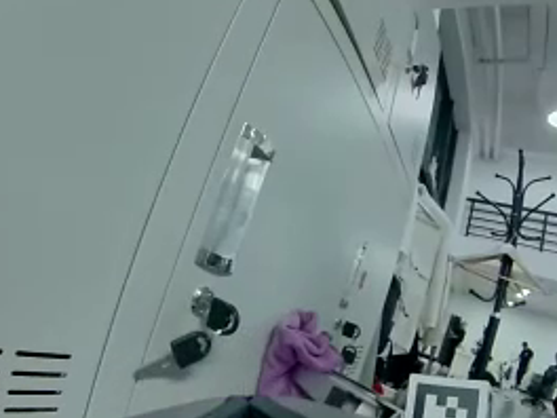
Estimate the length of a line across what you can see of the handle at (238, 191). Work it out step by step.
Actual span: about 11.1 cm
Endpoints: (210, 270), (261, 131)
Span in the image = sqrt((261 - 210)^2 + (270 - 131)^2) = 148 px
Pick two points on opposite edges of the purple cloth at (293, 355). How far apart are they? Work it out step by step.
Actual span: about 8.3 cm
Endpoints: (258, 383), (322, 334)
Span in the image = sqrt((322 - 258)^2 + (383 - 334)^2) = 81 px
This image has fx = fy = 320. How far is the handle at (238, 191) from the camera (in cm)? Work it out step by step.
Distance = focal length * actual span / span in the image = 320 * 11.1 / 148 = 24.0 cm
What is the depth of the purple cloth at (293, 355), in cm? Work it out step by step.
Distance = focal length * actual span / span in the image = 320 * 8.3 / 81 = 32.8 cm
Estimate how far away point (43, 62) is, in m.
0.113
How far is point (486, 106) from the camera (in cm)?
423.4
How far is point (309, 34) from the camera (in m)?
0.253
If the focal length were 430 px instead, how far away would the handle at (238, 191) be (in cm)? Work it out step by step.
Distance = focal length * actual span / span in the image = 430 * 11.1 / 148 = 32.2 cm
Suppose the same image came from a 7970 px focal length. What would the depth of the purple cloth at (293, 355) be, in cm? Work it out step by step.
Distance = focal length * actual span / span in the image = 7970 * 8.3 / 81 = 816.7 cm
